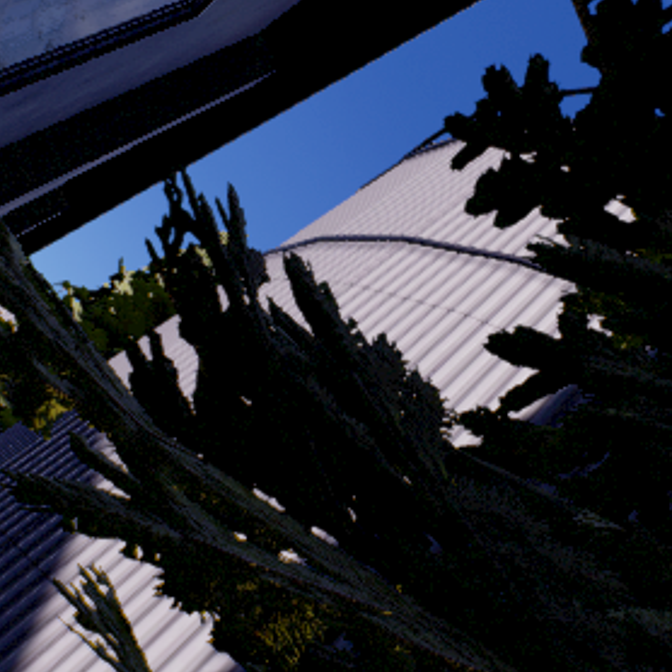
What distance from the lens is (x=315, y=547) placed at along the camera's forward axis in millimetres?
1946

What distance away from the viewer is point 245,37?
9414mm

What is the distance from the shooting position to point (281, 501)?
8.01 ft

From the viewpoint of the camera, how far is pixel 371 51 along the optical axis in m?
8.37

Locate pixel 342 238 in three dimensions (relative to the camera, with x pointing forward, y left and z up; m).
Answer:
(9.00, -0.12, 1.19)

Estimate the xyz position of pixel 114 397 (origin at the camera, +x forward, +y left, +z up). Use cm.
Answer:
(189, 49, -13)

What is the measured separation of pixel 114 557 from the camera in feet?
18.6

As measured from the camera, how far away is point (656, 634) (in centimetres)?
136

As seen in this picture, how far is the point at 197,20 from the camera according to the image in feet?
21.8

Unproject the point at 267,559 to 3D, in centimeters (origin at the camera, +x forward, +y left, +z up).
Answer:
(161, 12, -43)

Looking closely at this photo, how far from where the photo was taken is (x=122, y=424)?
1806 millimetres

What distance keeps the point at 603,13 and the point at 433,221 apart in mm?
6023

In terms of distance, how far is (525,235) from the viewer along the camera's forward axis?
743 centimetres
